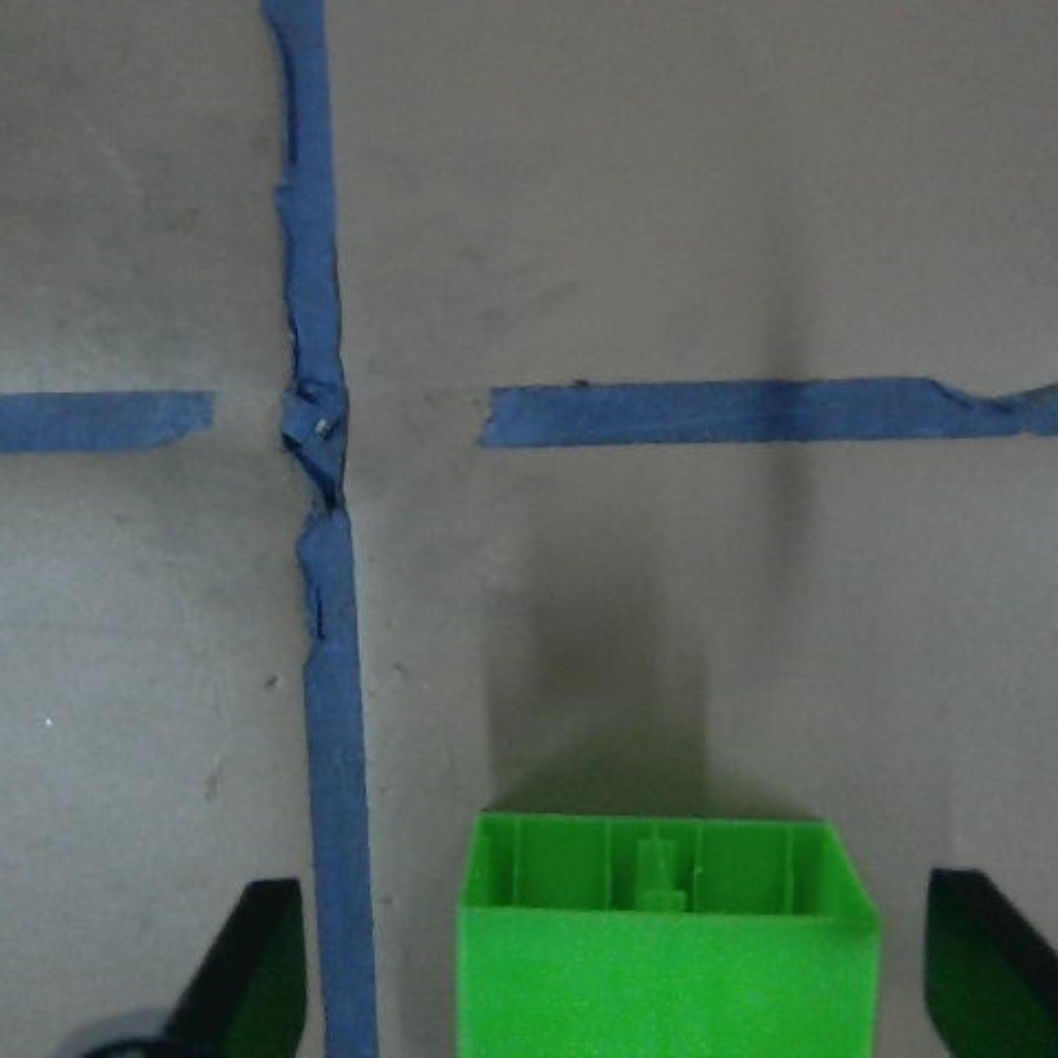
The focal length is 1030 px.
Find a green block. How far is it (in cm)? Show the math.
Pixel: (620, 937)
Edges: (459, 935), (878, 935)
Apparent size = 878 - 459 = 419 px
Real size ≈ 6.1 cm
Depth = focal length * real size / apparent size = 1030 * 6.1 / 419 = 15.0 cm
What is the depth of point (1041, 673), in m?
0.17
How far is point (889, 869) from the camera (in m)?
0.18
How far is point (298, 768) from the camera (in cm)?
18.3
